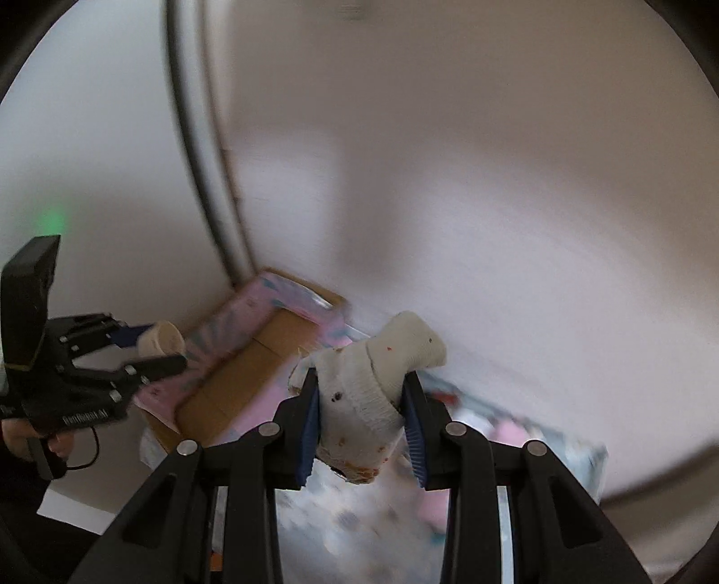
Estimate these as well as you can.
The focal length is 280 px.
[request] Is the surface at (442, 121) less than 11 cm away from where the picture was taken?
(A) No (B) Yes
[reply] (A) No
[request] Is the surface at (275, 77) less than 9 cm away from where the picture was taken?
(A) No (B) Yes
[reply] (A) No
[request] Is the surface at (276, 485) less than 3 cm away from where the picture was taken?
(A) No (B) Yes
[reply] (A) No
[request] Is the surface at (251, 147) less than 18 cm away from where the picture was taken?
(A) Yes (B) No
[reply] (B) No
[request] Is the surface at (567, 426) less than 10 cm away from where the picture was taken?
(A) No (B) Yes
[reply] (A) No
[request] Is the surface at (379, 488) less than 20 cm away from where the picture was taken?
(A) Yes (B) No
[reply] (B) No
